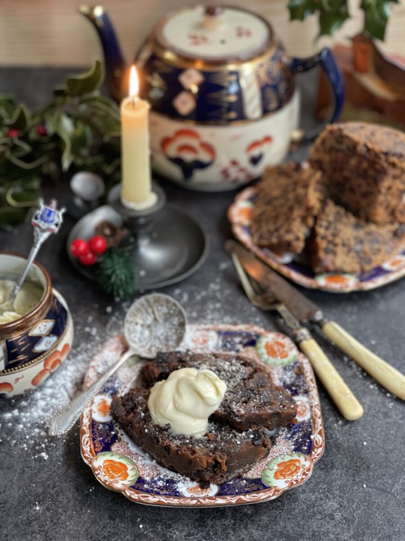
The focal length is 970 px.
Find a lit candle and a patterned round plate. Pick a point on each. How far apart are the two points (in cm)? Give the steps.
Lit candle: pixel (135, 149), depth ≈ 75.9 cm
Patterned round plate: pixel (177, 487), depth ≈ 65.1 cm
Difference in the image plane ≈ 24.2 cm
Depth difference = 75.9 - 65.1 = 10.8 cm
Distance = sqrt(difference in the image plane^2 + depth difference^2) = sqrt(24.2^2 + 10.8^2) = 26.5 cm
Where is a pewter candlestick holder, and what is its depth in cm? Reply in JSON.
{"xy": [150, 239], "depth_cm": 84.2}
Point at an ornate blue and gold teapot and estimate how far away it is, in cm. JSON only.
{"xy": [215, 92], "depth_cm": 82.6}
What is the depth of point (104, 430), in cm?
68.0
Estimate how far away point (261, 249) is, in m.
0.829
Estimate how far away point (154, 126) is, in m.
0.855
